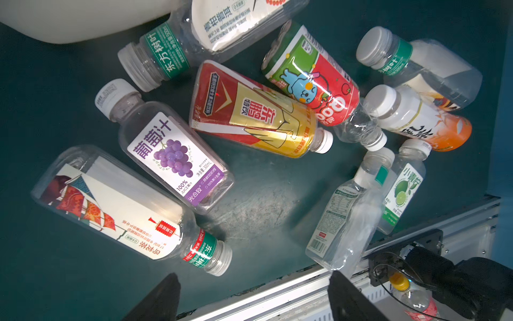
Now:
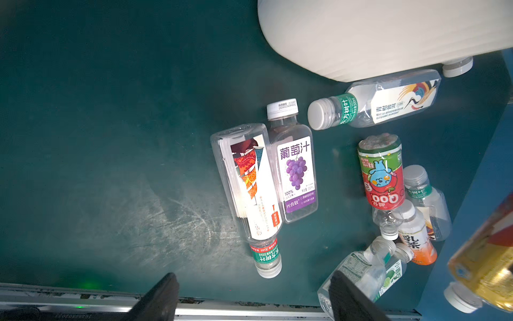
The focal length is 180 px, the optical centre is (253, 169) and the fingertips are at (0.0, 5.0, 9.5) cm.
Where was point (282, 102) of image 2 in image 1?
[97, 98]
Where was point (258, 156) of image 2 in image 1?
[82, 187]
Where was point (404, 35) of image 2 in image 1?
out of view
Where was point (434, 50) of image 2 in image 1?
out of view
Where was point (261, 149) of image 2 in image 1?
[79, 178]
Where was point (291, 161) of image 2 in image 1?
[159, 152]
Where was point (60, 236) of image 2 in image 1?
out of view
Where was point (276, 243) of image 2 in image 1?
[200, 244]
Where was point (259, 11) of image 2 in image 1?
out of view
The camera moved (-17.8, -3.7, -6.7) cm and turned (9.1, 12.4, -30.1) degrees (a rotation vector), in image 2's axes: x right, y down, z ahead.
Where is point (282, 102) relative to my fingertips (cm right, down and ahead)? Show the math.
Same point in image 1: (97, 98)
Lens distortion: small
With the camera's turn undone = (97, 98) rotated by (-9.1, -12.4, 30.1) degrees = (96, 32)
Parallax in x = 96 - 282 = -186 px
Pixels from centre = 96 - 253 = -157 px
Depth = (focal length * move right - pixels from centre * move ahead) / parallax = (180 * (-17.8) - (-157) * (-6.7)) / (-186) = (-3204 - 1051.9) / (-186) = -4255.9 / (-186) = 22.9 cm
Right of the camera: about 3.6 cm
Down from the camera: about -7.9 cm
From the fingertips = (right, down, depth) - fingertips = (3.6, -7.9, 22.9) - (0.0, 5.0, 9.5) = (3.6, -12.9, 13.4) cm
Would closing now pinch that exact spot? no
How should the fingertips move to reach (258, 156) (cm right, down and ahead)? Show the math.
Same point in image 1: (82, 187)
Lens distortion: small
With the camera's turn undone = (82, 187) rotated by (-9.1, -12.4, 30.1) degrees = (4, 99)
Parallax in x = 4 - 258 = -254 px
Pixels from centre = 4 - 253 = -249 px
Depth = (focal length * move right - pixels from centre * move ahead) / parallax = (180 * (-17.8) - (-249) * (-6.7)) / (-254) = (-3204 - 1668.3) / (-254) = -4872.3 / (-254) = 19.2 cm
Right of the camera = (x - centre x) * depth / focal length = (258 - 253) * 19.2 / 180 = 0.5 cm
Down from the camera = (y - centre y) * depth / focal length = (156 - 169) * 19.2 / 180 = -1.4 cm
From the fingertips = (right, down, depth) - fingertips = (0.5, -1.4, 19.2) - (0.0, 5.0, 9.5) = (0.5, -6.4, 9.7) cm
Would closing now pinch that exact spot? no
